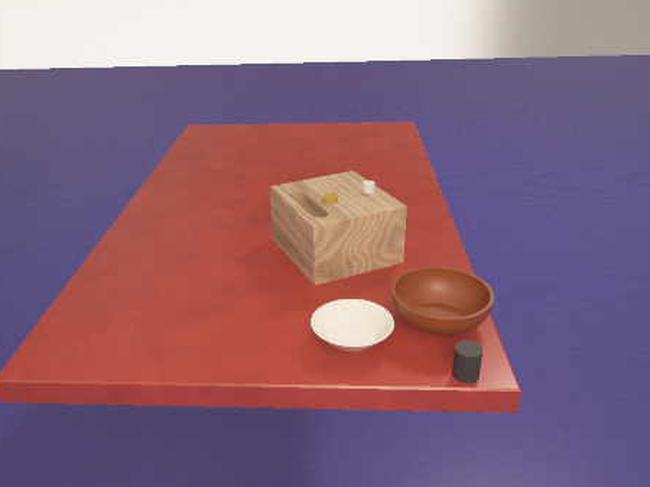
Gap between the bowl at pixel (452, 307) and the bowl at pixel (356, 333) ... 8 millimeters
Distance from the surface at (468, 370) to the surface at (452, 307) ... 121 millimeters
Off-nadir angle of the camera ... 62 degrees
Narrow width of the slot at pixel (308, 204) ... 22 millimeters
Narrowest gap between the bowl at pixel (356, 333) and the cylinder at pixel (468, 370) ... 64 millimeters
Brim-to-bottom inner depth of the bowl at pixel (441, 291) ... 34 millimeters
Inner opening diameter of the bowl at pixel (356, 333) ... 81 millimeters
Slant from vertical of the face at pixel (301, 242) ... 0 degrees
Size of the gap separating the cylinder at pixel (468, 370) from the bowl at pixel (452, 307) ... 23 millimeters
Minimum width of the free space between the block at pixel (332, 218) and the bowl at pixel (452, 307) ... 77 millimeters
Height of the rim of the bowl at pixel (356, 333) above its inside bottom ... 18 millimeters
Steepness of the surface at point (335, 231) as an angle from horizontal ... 90 degrees
